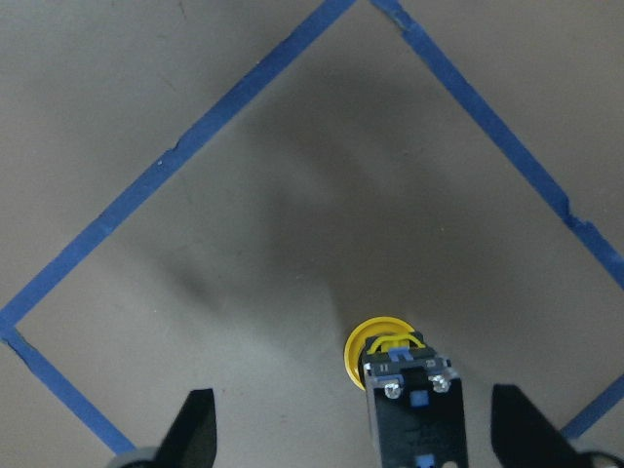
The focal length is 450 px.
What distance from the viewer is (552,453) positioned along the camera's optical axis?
0.11 m

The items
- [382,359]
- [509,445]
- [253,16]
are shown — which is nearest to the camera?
[509,445]

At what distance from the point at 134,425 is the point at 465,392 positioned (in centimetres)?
16.6

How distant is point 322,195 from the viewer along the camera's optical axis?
0.22 meters

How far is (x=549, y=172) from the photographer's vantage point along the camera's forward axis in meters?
0.22

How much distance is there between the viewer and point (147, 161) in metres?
0.21

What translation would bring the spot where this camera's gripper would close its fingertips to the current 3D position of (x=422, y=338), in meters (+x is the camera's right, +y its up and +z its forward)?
(0.040, 0.008, 0.058)

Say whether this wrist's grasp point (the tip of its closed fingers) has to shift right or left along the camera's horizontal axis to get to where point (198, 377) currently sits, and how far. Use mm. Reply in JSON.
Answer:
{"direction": "left", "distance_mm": 70}

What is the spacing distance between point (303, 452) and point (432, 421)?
101 mm

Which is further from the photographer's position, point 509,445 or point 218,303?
point 218,303

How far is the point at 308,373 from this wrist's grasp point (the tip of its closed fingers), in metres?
0.07

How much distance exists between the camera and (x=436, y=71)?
0.22 m

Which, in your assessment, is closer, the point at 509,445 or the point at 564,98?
the point at 509,445

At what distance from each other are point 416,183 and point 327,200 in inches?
1.74

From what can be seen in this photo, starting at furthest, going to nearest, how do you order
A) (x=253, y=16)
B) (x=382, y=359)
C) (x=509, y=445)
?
1. (x=253, y=16)
2. (x=382, y=359)
3. (x=509, y=445)

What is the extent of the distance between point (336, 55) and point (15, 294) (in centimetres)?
19.3

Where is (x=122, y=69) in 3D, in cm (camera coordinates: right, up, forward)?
(-9.0, 7.8, 21.2)

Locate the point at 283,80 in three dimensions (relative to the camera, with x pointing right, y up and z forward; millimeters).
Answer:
(-15, 74, 214)

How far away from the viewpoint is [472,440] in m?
0.23

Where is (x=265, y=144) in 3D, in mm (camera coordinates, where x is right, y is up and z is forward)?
(-23, 44, 216)

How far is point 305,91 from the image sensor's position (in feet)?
0.70

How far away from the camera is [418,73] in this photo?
21.6 centimetres

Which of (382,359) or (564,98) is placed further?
(564,98)

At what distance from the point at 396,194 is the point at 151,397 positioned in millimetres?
156

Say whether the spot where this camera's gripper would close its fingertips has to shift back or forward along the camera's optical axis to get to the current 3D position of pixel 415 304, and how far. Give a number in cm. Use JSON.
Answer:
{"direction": "forward", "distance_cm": 6.4}

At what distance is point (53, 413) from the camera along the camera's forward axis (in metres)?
0.22

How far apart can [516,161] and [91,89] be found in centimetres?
20.6
